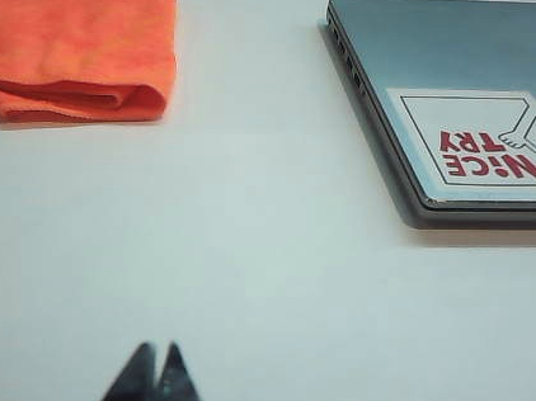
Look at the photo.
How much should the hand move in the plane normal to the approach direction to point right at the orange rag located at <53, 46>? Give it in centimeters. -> 9.9 cm to the left, 5.2 cm down
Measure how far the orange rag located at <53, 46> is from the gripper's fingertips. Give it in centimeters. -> 31.3 cm
